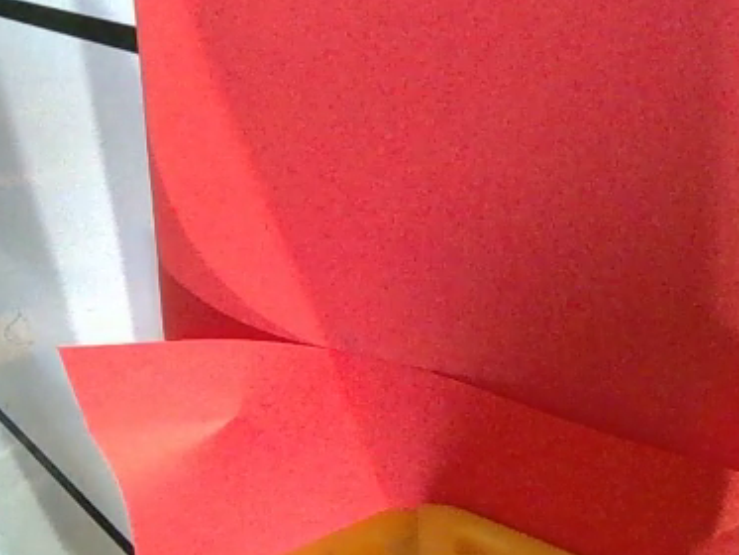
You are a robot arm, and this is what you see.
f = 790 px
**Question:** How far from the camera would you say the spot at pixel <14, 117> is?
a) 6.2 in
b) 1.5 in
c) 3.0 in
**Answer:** a) 6.2 in

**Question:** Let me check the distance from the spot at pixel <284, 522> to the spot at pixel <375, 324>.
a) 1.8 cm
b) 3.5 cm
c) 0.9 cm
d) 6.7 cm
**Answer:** b) 3.5 cm

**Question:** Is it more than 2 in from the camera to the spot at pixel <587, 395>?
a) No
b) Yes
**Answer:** b) Yes

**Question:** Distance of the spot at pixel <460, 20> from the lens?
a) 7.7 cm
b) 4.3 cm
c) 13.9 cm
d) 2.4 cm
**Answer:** a) 7.7 cm

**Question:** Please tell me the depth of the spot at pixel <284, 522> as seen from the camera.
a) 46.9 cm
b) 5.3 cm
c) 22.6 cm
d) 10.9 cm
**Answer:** d) 10.9 cm

